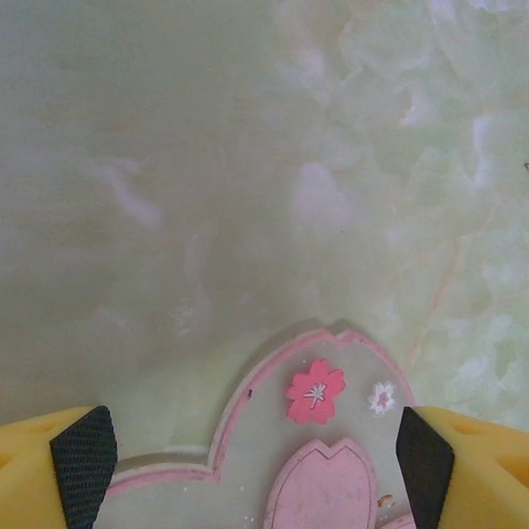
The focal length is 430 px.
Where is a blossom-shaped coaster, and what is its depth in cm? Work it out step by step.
Pixel: (311, 390)
Edge pixels: (302, 422), (327, 361)
Size in pixels = sqrt((327 - 302)^2 + (422 - 361)^2) = 66 px
Actual size: about 1.8 cm
Depth = focal length * actual size / size in pixels = 430 * 1.8 / 66 = 11.7 cm
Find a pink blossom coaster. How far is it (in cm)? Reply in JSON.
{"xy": [304, 438], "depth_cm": 11.6}
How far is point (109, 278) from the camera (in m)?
0.095
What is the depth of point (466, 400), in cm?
14.4
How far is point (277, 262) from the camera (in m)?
0.113
